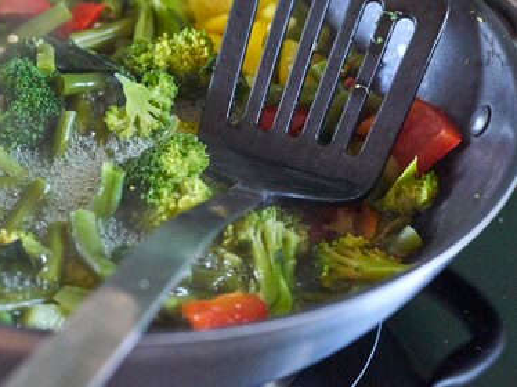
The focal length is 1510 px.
What's the distance from my viewpoint to point <278, 220>? (in cm) Answer in JSON. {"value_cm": 52.7}
How distant is the broccoli floret at <270, 252> from the red bell pepper slice at <224, 311>? (in cm) Answer in JSON. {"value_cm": 3.7}
Estimate depth: the red bell pepper slice at <224, 311>. (in cm) Answer in JSON. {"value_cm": 48.7}
Please report the distance between the lens and point <120, 192>. (in cm) Answer in JSON. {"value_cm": 53.4}
Need depth of the broccoli floret at <270, 252> from the camera. (in cm) Answer in JSON. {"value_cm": 51.5}
